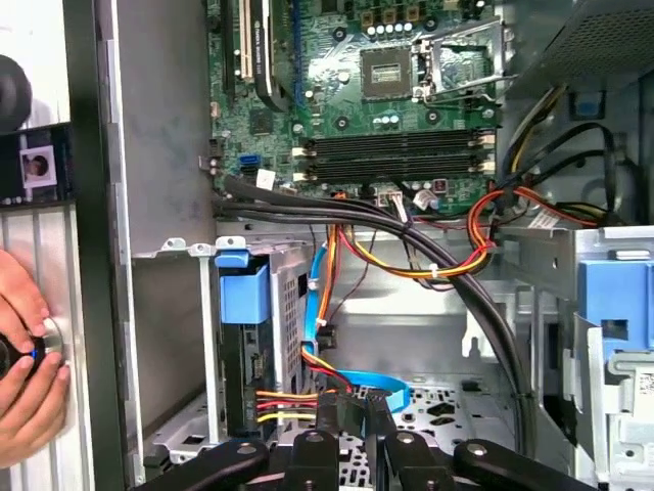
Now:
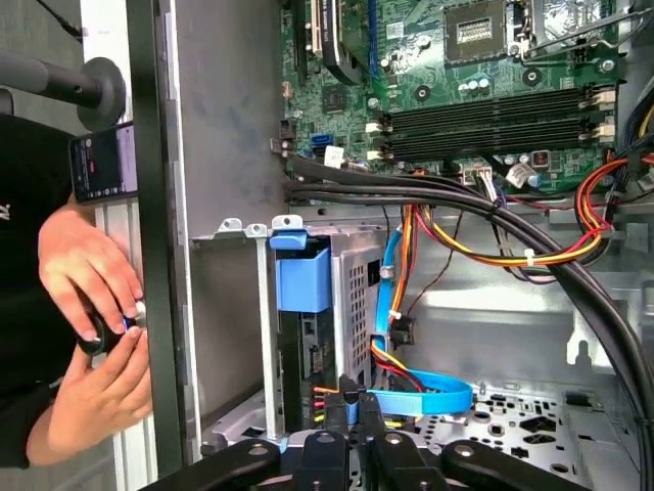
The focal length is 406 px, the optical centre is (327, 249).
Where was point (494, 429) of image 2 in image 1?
[406, 416]
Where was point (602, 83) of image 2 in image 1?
[485, 127]
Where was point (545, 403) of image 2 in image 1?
[445, 391]
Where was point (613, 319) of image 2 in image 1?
[496, 319]
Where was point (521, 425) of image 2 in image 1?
[428, 411]
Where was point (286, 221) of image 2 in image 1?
[230, 241]
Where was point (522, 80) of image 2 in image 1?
[425, 119]
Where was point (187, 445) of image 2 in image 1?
[127, 459]
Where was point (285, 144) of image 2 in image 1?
[213, 162]
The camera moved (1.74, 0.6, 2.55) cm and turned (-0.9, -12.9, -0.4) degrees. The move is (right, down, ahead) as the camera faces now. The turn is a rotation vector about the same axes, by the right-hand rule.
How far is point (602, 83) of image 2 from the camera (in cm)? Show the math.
In image 1: (485, 127)
Lens distortion: small
Corrected for the turn = (485, 127) rotated by (0.9, 12.9, 0.4) degrees = (605, 106)
Disparity in y = 106 - 83 = 23 px
Pixels from centre = 106 - 249 = -143 px
Depth = (focal length * move down - pixels from centre * move ahead) / disparity = (406 * 0.6 - (-143) * 2.55) / 23 = (243.6 - (-364.65)) / 23 = 608.25 / 23 = 26.4 cm
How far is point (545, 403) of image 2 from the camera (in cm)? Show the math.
In image 1: (445, 391)
Lens distortion: small
Corrected for the turn = (445, 391) rotated by (0.9, 12.9, 0.4) degrees = (551, 399)
Disparity in x = 551 - 545 = 6 px, too small to triangulate
Depth ≈ 28.9 cm
